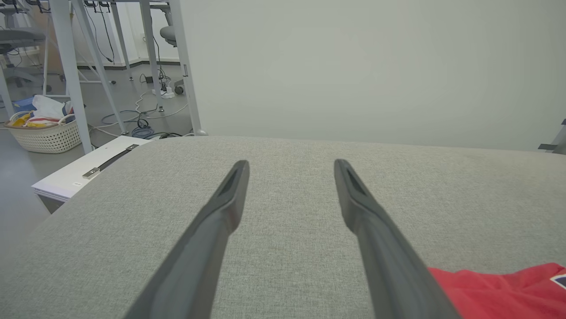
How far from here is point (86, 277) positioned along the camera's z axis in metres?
0.205

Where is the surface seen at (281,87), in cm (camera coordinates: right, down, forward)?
(-0.3, -19.1, 62.9)

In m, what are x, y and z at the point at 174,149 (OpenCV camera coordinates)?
(-0.209, -0.005, 0.418)

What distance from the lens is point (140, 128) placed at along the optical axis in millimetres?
1281

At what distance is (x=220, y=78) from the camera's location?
2.088ft

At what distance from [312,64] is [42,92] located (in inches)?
92.29

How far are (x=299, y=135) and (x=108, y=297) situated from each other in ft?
1.950

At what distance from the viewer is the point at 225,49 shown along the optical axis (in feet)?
1.942

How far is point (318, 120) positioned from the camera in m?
0.672

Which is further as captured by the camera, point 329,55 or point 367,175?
point 329,55

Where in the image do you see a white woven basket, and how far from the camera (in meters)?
(46, 138), 0.976 meters

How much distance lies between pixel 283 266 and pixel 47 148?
140.8 centimetres

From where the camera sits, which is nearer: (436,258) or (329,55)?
(436,258)

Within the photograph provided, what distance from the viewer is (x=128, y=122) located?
1350 millimetres

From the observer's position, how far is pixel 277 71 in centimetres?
60.7

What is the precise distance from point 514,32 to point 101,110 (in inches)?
84.79

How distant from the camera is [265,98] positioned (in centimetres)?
65.5

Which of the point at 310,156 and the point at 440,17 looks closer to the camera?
the point at 310,156
